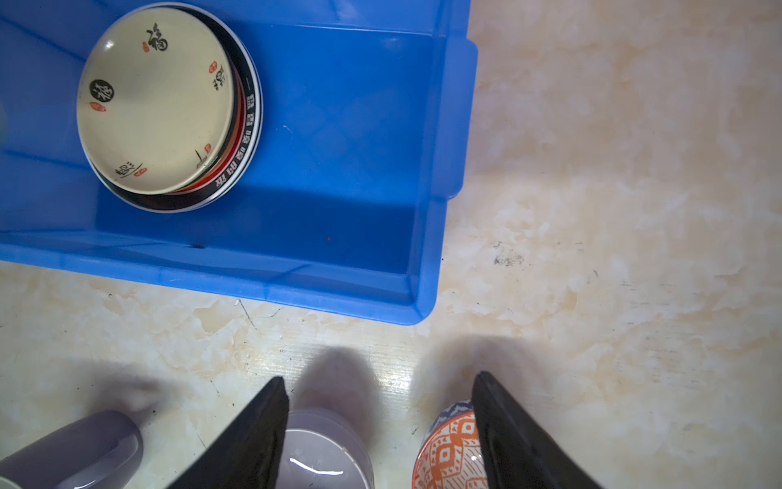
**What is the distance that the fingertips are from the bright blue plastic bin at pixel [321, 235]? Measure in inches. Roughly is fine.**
8 in.

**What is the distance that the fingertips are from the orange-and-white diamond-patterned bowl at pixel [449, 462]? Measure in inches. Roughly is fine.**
9 in.

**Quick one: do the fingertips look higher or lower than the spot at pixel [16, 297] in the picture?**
Lower.

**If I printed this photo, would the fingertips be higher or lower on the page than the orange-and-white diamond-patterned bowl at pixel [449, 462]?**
Higher.

